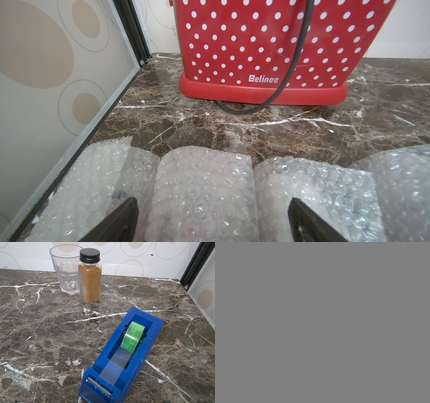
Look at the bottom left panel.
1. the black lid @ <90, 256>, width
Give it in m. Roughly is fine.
About 0.04m.
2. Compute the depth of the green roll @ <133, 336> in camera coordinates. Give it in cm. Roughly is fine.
About 17cm.
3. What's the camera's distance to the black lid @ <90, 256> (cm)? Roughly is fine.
About 25cm.
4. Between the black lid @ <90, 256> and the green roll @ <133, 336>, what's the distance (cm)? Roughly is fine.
About 18cm.
